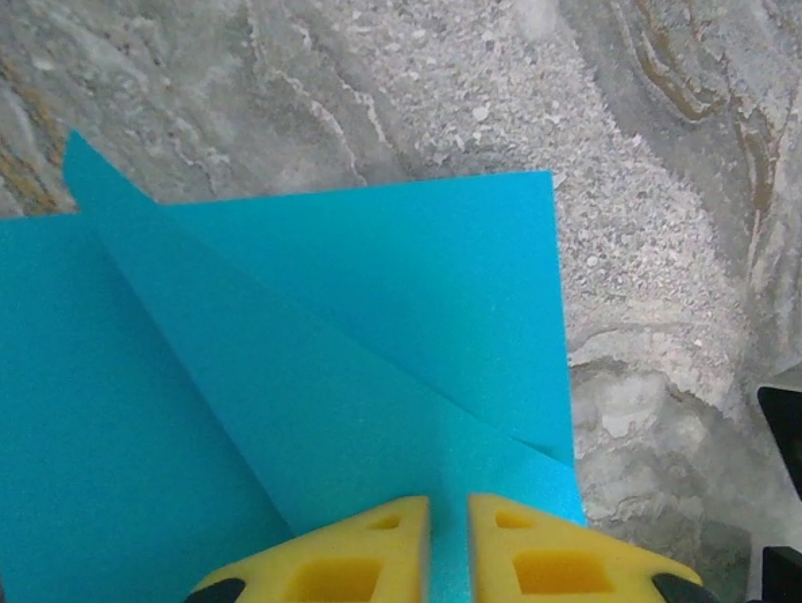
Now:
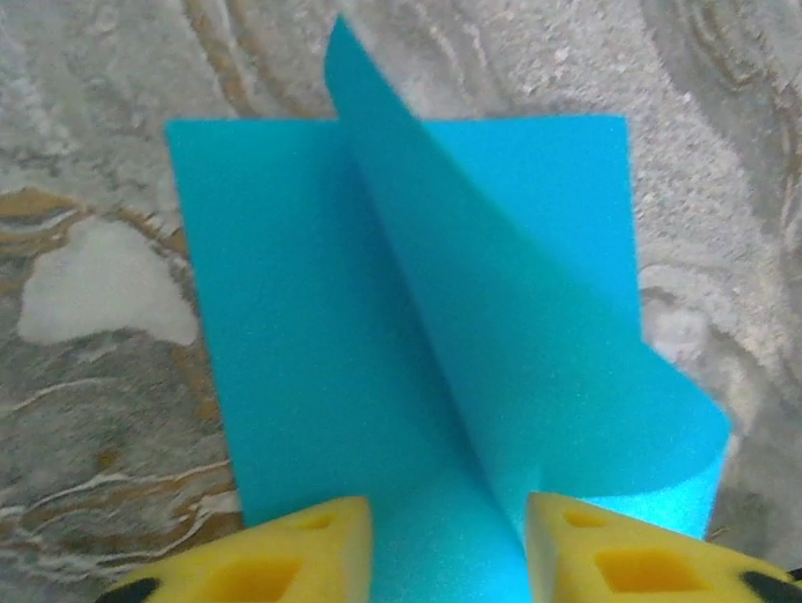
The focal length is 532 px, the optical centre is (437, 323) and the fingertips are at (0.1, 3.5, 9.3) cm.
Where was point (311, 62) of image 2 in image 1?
[150, 166]
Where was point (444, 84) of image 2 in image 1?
[332, 169]
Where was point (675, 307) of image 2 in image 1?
[626, 375]
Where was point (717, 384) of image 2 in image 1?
[676, 448]
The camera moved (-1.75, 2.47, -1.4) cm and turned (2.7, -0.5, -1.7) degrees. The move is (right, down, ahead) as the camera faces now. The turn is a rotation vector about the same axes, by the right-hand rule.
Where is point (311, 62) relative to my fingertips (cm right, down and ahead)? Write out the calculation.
Same point in image 1: (150, 166)
Lens distortion: small
Corrected for the turn = (150, 166) rotated by (-2.7, 0.5, 1.7) degrees = (164, 185)
Shift in x = 164 - 311 = -147 px
Pixels from centre = 164 - 437 = -273 px
Depth = (focal length * move right - pixels from centre * move ahead) / shift = (532 * (-1.75) - (-273) * (-1.4)) / (-147) = (-931 - 382.2) / (-147) = -1313.2 / (-147) = 8.9 cm
Right of the camera = (x - centre x) * depth / focal length = (311 - 437) * 8.9 / 532 = -2.1 cm
Down from the camera = (y - centre y) * depth / focal length = (62 - 323) * 8.9 / 532 = -4.4 cm
Offset = (right, down, depth) - fingertips = (-2.1, -4.4, 8.9) - (0.1, 3.5, 9.3) = (-2.2, -7.9, -0.4) cm
Between the fingers? no
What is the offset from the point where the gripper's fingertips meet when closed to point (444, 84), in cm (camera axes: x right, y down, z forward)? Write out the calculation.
Same point in image 1: (332, 169)
Lens distortion: small
Corrected for the turn = (332, 169) rotated by (-2.7, 0.5, 1.7) degrees = (342, 193)
Shift in y = 193 - 84 = 109 px
Pixels from centre = 193 - 323 = -130 px
Depth = (focal length * move down - pixels from centre * move ahead) / shift = (532 * 2.47 - (-130) * (-1.4)) / 109 = (1314.04 - 182) / 109 = 1132.04 / 109 = 10.4 cm
Right of the camera = (x - centre x) * depth / focal length = (444 - 437) * 10.4 / 532 = 0.1 cm
Down from the camera = (y - centre y) * depth / focal length = (84 - 323) * 10.4 / 532 = -4.7 cm
Offset = (right, down, depth) - fingertips = (0.1, -4.7, 10.4) - (0.1, 3.5, 9.3) = (0.0, -8.2, 1.1) cm
Between the fingers? no
